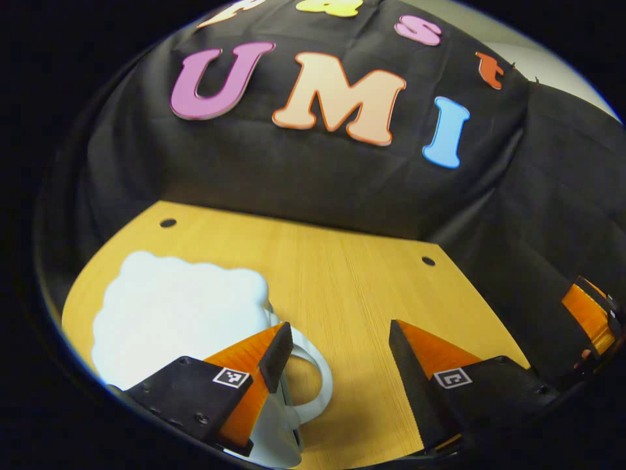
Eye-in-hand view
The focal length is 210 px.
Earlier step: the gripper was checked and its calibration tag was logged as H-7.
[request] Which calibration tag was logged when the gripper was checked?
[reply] The calibration tag was logged as H-7.
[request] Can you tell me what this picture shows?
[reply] A fisheye view shows a gripper with black and orange fingers over a wooden table, near a pale mug-like object with a handle, with colorful letters on a black cloth behind.
[request] Let me know whether the table at (x=344, y=281) is farther from the camera than 1000 mm. Return a boolean.
[reply] False
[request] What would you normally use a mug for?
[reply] Drinking hot drinks.
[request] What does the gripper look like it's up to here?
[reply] It seems to be reaching for the handle of a pale mug-like object.
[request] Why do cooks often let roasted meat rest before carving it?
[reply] Resting helps the meat hold on to its juices when it is cut.
